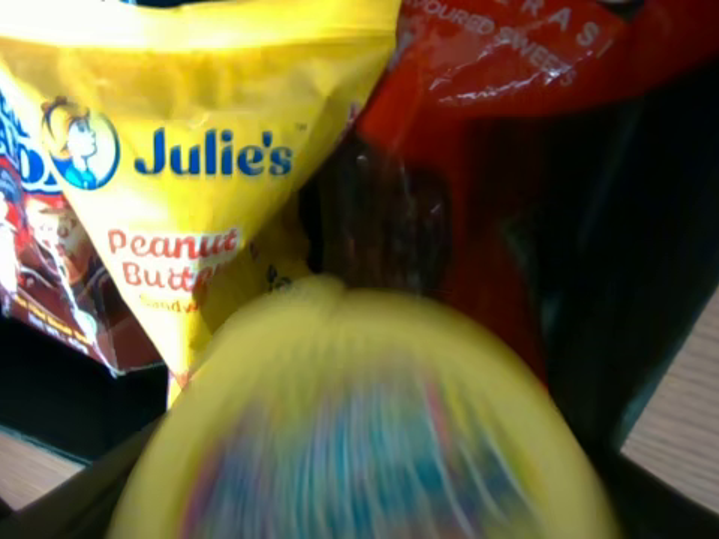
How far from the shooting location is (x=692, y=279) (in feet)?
0.270

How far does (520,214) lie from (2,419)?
169 mm

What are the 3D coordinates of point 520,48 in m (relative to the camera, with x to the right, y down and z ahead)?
(0.027, -0.036, 0.080)

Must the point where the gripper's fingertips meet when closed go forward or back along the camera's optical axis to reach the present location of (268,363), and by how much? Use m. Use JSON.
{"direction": "back", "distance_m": 0.021}

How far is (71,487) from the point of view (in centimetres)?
6.5

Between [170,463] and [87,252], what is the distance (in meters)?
0.092

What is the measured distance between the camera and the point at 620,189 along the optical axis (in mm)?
138

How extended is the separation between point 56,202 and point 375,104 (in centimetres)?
9.5

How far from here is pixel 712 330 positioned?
0.153 meters

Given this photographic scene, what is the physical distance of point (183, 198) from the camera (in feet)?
0.244

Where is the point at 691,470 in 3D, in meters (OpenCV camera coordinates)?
(0.119, 0.072, 0.175)

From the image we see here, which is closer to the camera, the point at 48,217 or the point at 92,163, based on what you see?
the point at 92,163

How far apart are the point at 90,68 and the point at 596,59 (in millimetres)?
80

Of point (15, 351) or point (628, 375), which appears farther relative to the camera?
point (15, 351)

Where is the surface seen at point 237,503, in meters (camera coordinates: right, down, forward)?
(-0.016, 0.030, 0.062)

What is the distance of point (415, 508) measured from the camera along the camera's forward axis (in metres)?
0.062

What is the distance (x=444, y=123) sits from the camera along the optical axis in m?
0.089

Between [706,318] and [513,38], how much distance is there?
122 mm

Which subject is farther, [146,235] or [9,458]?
[9,458]

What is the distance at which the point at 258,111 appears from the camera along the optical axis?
0.244ft

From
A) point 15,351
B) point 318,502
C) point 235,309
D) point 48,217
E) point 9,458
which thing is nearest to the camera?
point 318,502

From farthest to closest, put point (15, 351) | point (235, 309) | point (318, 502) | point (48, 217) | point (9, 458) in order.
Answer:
1. point (9, 458)
2. point (15, 351)
3. point (48, 217)
4. point (235, 309)
5. point (318, 502)

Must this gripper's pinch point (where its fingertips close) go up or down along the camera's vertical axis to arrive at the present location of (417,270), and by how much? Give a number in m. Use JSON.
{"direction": "up", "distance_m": 0.034}

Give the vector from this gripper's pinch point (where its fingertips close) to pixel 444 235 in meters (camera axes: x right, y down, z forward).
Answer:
(0.020, -0.042, 0.011)

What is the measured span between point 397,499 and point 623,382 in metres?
0.057

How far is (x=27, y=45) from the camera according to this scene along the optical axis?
7.1cm

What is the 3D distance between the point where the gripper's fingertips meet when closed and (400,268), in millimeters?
38
